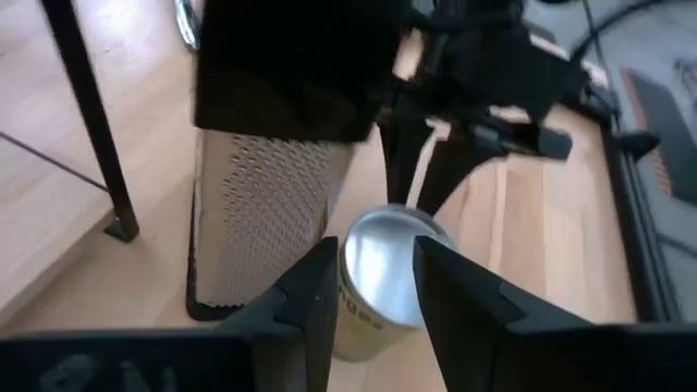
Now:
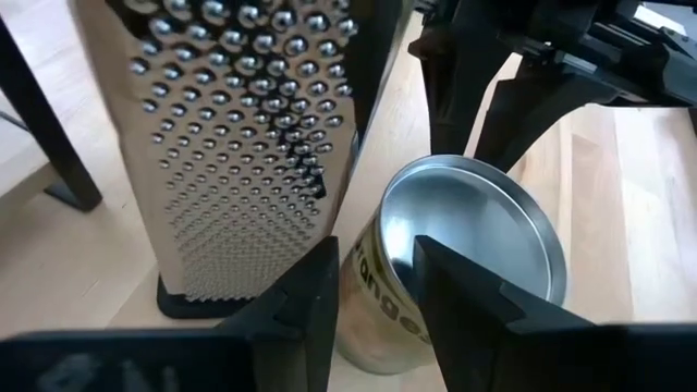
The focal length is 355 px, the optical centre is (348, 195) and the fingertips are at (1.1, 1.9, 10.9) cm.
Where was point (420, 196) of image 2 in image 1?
[373, 233]
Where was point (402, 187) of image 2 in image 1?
[361, 226]
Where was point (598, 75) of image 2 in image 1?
[498, 142]
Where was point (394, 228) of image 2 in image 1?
[356, 254]
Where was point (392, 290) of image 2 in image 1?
[353, 295]
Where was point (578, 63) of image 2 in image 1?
[484, 134]
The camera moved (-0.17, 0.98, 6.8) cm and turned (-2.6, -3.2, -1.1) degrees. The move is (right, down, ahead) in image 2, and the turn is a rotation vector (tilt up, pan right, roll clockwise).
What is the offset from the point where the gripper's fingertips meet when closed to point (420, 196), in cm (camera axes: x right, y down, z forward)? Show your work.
Match in image 1: (373, 233)
Lens distortion: small
With the camera's turn undone = (373, 233) rotated by (2.6, 3.2, 1.1) degrees = (392, 218)
Disparity in x = 392 - 420 = -28 px
Pixels from centre = 392 - 348 = 44 px
Depth = (focal length * move right - pixels from centre * move ahead) / disparity = (355 * (-0.17) - 44 * 6.8) / (-28) = (-60.35 - 299.2) / (-28) = -359.55 / (-28) = 12.8 cm
Right of the camera = (x - centre x) * depth / focal length = (420 - 348) * 12.8 / 355 = 2.6 cm
Down from the camera = (y - centre y) * depth / focal length = (196 - 195) * 12.8 / 355 = 0.0 cm
From the fingertips = (right, down, depth) - fingertips = (2.6, 0.0, 12.8) - (1.1, 1.9, 10.9) = (1.5, -1.9, 1.9) cm
Between the fingers? no
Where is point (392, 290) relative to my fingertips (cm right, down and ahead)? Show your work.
Match in image 1: (353, 295)
Lens distortion: small
With the camera's turn undone = (353, 295) rotated by (2.6, 3.2, 1.1) degrees = (371, 278)
Disparity in x = 371 - 392 = -21 px
Pixels from centre = 371 - 348 = 23 px
Depth = (focal length * move right - pixels from centre * move ahead) / disparity = (355 * (-0.17) - 23 * 6.8) / (-21) = (-60.35 - 156.4) / (-21) = -216.75 / (-21) = 10.3 cm
Right of the camera = (x - centre x) * depth / focal length = (392 - 348) * 10.3 / 355 = 1.3 cm
Down from the camera = (y - centre y) * depth / focal length = (290 - 195) * 10.3 / 355 = 2.8 cm
From the fingertips = (right, down, depth) - fingertips = (1.3, 2.8, 10.3) - (1.1, 1.9, 10.9) = (0.2, 0.9, -0.6) cm
Between the fingers? yes
